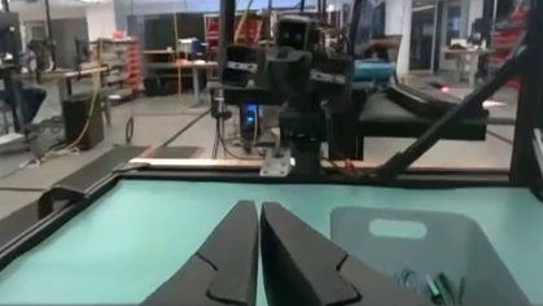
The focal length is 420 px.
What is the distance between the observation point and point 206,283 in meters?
0.064

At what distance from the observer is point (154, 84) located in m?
4.697

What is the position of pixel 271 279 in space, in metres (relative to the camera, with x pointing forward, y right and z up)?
(0.091, 0.000, -0.027)

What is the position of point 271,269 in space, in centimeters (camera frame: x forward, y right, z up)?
(9.0, 0.0, -2.5)

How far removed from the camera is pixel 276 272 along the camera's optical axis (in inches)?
3.42

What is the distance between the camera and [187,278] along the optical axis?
2.57 inches

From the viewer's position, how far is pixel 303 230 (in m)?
0.088

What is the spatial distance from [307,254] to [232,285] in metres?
0.018

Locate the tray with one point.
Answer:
(425,253)

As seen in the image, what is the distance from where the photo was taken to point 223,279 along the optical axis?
0.065 metres

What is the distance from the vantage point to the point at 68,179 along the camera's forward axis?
2630mm

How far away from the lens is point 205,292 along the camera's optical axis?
6.1 cm
